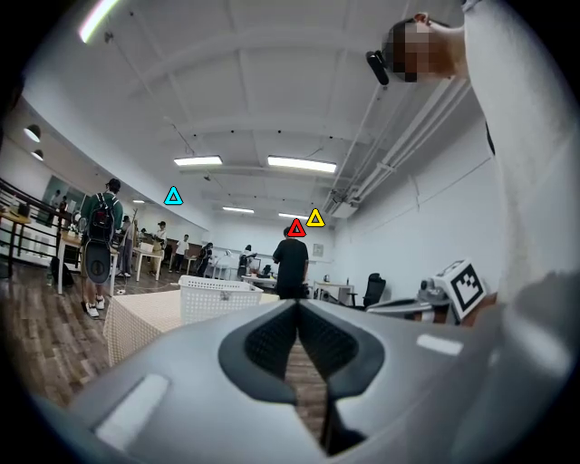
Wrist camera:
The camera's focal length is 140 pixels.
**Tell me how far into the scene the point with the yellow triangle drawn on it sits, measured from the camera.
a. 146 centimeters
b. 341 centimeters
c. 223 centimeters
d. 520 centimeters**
d

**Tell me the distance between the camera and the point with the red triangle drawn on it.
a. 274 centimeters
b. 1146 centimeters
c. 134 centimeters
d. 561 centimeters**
d

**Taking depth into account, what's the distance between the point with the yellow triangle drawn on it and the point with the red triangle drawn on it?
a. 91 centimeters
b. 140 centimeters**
a

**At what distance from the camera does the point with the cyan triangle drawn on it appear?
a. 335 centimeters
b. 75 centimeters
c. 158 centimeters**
a

